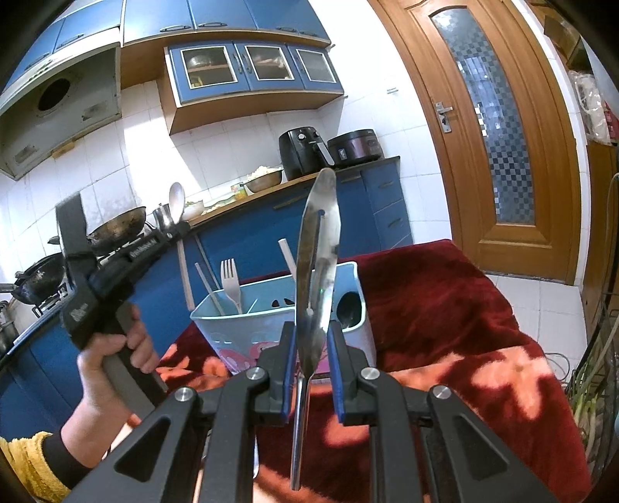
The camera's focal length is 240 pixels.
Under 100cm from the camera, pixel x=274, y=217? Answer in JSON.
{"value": true}
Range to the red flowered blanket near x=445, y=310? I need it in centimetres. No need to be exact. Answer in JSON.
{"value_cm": 26}
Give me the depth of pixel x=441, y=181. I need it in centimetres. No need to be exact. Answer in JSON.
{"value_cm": 118}
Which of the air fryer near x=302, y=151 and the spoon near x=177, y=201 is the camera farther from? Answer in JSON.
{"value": "air fryer"}
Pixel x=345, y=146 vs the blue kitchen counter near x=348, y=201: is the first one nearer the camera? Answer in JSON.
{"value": false}
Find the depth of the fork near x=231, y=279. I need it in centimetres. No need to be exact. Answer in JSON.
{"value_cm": 28}
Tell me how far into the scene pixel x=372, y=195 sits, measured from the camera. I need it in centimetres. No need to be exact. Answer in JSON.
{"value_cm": 120}
